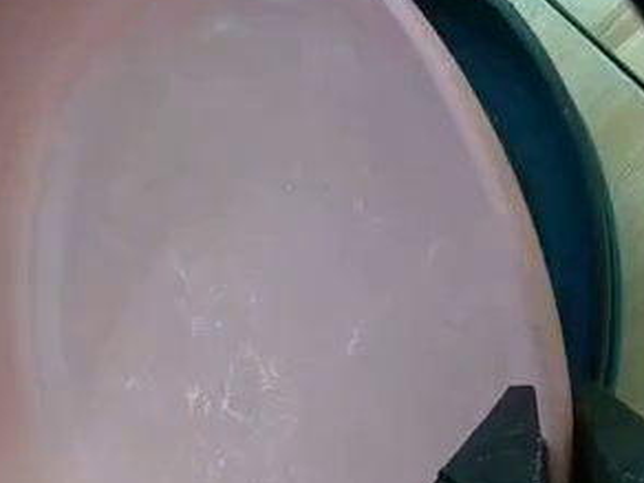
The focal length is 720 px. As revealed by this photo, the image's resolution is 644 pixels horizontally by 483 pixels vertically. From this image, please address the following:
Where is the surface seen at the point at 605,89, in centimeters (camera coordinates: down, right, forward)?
(-5.1, 9.3, 22.6)

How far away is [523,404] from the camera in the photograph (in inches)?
3.57

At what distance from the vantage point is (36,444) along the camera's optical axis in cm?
20.9

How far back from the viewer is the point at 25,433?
211 millimetres

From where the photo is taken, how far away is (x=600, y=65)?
0.754 ft

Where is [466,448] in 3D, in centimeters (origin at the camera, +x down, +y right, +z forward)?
(2.4, 1.6, 7.9)

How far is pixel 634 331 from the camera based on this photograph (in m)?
0.205

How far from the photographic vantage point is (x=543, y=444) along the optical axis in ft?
0.262

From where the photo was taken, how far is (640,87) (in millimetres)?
219

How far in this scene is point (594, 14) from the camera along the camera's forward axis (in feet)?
0.777

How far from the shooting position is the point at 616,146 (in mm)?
220
